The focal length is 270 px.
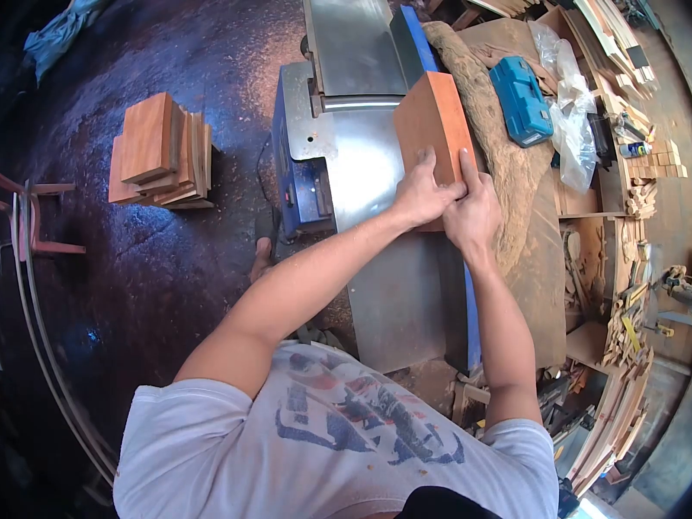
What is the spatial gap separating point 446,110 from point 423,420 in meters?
0.433

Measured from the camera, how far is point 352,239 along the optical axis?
32.2 centimetres

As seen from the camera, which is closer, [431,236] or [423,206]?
[423,206]

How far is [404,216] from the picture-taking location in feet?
1.094

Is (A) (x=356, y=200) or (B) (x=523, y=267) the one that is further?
(B) (x=523, y=267)

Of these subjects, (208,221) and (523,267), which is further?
(523,267)

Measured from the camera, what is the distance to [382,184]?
1.732ft

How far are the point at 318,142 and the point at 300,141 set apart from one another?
0.119 ft

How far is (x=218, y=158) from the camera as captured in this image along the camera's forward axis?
1.167 m

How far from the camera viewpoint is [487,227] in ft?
1.086

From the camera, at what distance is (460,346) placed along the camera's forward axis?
0.521 m

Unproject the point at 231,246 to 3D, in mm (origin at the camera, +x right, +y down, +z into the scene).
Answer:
(-545, -59, 1193)

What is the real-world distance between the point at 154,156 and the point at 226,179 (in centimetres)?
60.1

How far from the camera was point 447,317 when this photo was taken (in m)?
0.582

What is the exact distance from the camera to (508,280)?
4.536 ft

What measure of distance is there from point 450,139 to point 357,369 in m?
0.373

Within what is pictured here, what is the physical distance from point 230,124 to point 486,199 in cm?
130.2

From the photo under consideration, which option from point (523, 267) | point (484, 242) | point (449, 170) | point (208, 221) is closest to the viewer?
point (484, 242)

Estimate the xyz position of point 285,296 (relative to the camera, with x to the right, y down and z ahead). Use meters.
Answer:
(-0.068, 0.042, 0.293)

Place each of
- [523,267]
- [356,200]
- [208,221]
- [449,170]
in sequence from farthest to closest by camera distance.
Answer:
[523,267] → [208,221] → [356,200] → [449,170]

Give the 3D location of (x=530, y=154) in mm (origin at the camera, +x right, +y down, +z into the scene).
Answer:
(967, -547, 1069)

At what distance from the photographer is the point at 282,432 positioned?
17.5cm

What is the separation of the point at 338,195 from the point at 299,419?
0.408 m
